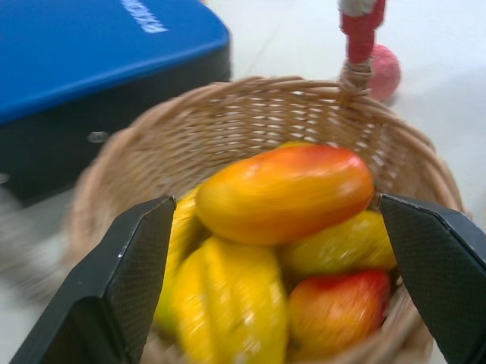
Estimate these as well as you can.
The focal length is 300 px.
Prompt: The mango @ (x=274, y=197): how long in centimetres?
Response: 9.3 centimetres

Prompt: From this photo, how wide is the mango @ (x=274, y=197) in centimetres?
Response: 5.0 centimetres

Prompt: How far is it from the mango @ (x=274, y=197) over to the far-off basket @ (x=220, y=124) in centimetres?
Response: 9.1 centimetres

